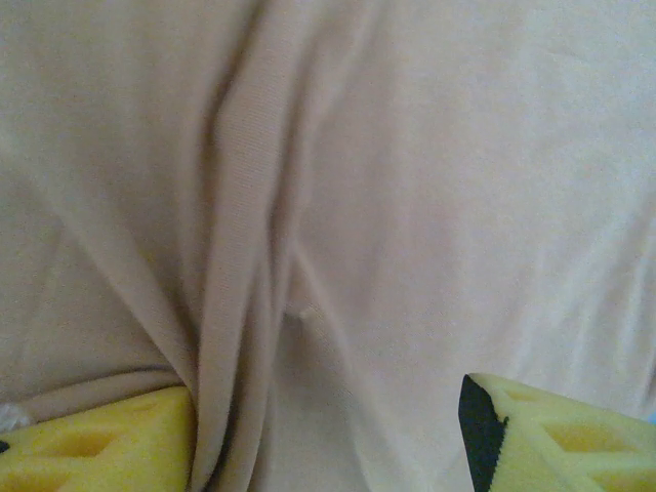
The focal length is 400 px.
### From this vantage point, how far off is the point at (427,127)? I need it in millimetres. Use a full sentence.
From the viewpoint of this photo, the point at (427,127) is 115 mm away.

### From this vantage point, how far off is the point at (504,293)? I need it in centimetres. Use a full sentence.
In this image, the depth of the point at (504,293) is roughly 14.1 cm.

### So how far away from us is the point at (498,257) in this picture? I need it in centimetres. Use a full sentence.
The point at (498,257) lies at roughly 13.6 cm from the camera.

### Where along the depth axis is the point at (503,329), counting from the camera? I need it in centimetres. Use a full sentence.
Seen from the camera, the point at (503,329) lies at a depth of 14.4 cm.

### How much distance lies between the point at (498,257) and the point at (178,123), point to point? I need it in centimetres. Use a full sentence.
The point at (178,123) lies at a distance from the point at (498,257) of about 10.8 cm.

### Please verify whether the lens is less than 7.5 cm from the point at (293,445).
nope

